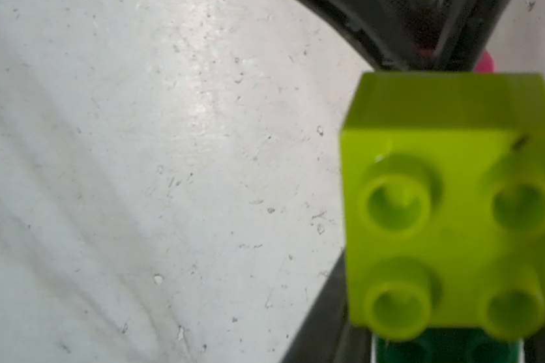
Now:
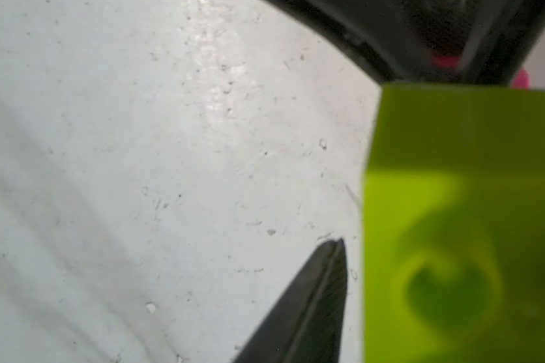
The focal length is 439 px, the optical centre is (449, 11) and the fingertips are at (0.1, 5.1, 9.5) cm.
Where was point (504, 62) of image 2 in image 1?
[469, 49]
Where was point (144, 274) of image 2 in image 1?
[154, 247]
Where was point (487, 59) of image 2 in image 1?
[454, 46]
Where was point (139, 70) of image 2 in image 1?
[163, 60]
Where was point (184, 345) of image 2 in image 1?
[186, 317]
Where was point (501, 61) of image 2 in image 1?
[466, 49]
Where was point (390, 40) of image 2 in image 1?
[380, 28]
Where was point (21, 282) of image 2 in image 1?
[43, 252]
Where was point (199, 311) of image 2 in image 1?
[201, 284]
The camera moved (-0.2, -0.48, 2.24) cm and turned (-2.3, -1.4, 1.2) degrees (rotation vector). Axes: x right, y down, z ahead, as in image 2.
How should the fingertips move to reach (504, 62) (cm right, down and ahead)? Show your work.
In image 1: (469, 49)
Lens distortion: small
Corrected for the turn = (469, 49) rotated by (2.3, 1.4, -1.2) degrees = (480, 31)
Parallax in y = 31 - 62 = -31 px
Pixels from centre = 31 - 11 = 20 px
Depth = (focal length * move down - pixels from centre * move ahead) / parallax = (439 * (-0.48) - 20 * 2.24) / (-31) = (-210.72 - 44.8) / (-31) = -255.52 / (-31) = 8.2 cm
Right of the camera = (x - centre x) * depth / focal length = (504 - 449) * 8.2 / 439 = 1.0 cm
Down from the camera = (y - centre y) * depth / focal length = (62 - 11) * 8.2 / 439 = 1.0 cm
From the fingertips = (right, down, depth) - fingertips = (1.0, 1.0, 8.2) - (0.1, 5.1, 9.5) = (0.9, -4.1, -1.3) cm
Between the fingers? no
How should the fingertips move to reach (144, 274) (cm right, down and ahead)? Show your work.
In image 1: (154, 247)
Lens distortion: small
Corrected for the turn = (154, 247) rotated by (2.3, 1.4, -1.2) degrees = (180, 227)
Parallax in y = 227 - 274 = -47 px
Pixels from centre = 227 - 11 = 216 px
Depth = (focal length * move down - pixels from centre * move ahead) / parallax = (439 * (-0.48) - 216 * 2.24) / (-47) = (-210.72 - 483.84) / (-47) = -694.56 / (-47) = 14.8 cm
Right of the camera ~ -10.3 cm
Down from the camera ~ 8.3 cm
From the fingertips = (right, down, depth) - fingertips = (-10.3, 8.3, 14.8) - (0.1, 5.1, 9.5) = (-10.4, 3.2, 5.3) cm
Between the fingers? no
